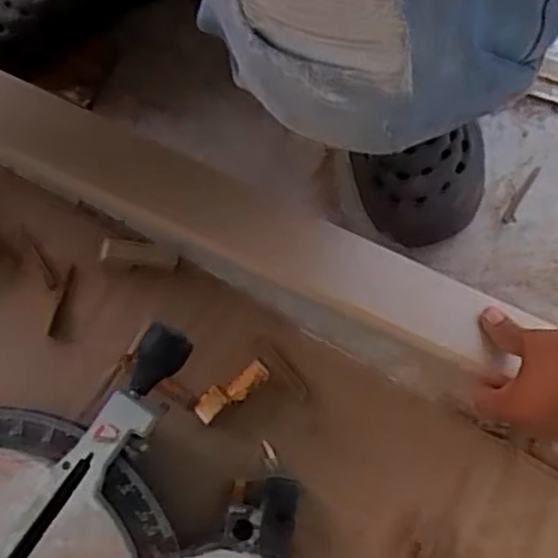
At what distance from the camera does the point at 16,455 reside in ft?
1.762

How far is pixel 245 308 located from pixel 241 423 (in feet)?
0.328

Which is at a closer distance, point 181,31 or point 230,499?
point 230,499

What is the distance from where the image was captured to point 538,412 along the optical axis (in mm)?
494

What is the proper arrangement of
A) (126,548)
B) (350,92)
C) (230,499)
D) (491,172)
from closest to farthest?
(350,92), (126,548), (230,499), (491,172)

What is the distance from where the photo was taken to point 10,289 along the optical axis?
627 millimetres

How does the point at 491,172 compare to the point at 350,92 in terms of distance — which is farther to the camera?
the point at 491,172

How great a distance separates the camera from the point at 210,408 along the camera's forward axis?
61.3 centimetres

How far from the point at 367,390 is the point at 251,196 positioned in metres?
0.199

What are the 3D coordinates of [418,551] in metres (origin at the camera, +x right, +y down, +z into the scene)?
(0.116, 0.227, 0.600)

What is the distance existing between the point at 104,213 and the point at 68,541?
0.281m

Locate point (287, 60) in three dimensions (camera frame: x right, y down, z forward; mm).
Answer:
(3, -73, 235)

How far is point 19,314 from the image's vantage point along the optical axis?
2.042 ft

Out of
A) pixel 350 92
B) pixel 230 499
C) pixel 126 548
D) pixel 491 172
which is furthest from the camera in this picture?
pixel 491 172

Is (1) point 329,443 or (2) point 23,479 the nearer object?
(2) point 23,479

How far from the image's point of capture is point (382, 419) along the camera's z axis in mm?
624

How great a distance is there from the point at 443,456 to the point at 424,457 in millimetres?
16

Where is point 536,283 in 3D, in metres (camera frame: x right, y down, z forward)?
(0.238, 0.004, 0.653)

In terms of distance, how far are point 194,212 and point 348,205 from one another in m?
0.171

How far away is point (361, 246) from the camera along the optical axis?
0.591 metres

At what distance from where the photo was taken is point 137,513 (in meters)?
0.559

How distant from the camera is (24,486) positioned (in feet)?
1.754

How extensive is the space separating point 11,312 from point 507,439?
0.443 metres
